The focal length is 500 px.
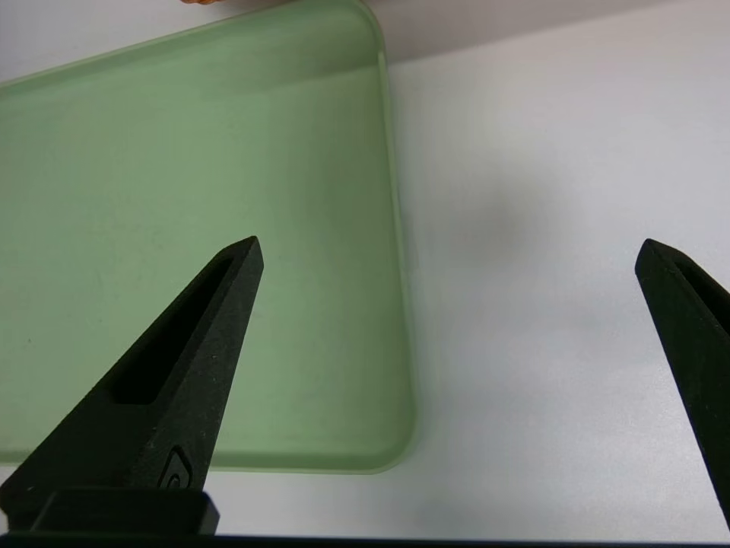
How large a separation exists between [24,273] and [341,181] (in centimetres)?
25.5

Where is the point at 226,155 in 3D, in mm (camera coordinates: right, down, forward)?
(-86, -74, 318)

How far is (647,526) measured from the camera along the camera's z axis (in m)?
0.235

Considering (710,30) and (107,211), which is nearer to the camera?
(710,30)

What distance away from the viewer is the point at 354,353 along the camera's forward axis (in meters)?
0.289

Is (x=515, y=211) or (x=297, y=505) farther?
(x=297, y=505)

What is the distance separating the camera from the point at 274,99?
305 mm

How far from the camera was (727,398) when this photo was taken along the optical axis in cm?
7.7

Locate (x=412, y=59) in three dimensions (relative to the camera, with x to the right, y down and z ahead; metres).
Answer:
(0.027, -0.121, 0.277)

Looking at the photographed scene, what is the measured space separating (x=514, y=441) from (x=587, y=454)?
37 mm

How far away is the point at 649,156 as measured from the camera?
23.5 centimetres

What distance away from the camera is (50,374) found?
0.371 metres

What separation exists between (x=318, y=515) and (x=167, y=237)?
200mm

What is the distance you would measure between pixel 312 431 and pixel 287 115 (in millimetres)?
191

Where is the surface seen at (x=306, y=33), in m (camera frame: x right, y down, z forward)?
(-0.034, -0.144, 0.298)

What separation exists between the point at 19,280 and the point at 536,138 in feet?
1.224

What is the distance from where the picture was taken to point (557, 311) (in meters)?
0.250

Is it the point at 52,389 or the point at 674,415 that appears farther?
the point at 52,389

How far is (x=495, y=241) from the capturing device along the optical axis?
26.1 centimetres

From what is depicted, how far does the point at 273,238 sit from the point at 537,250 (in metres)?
0.156

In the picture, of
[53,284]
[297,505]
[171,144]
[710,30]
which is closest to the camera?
[710,30]

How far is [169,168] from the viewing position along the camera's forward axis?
0.333 m

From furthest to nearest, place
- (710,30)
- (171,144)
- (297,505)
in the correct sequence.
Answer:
(171,144) → (297,505) → (710,30)
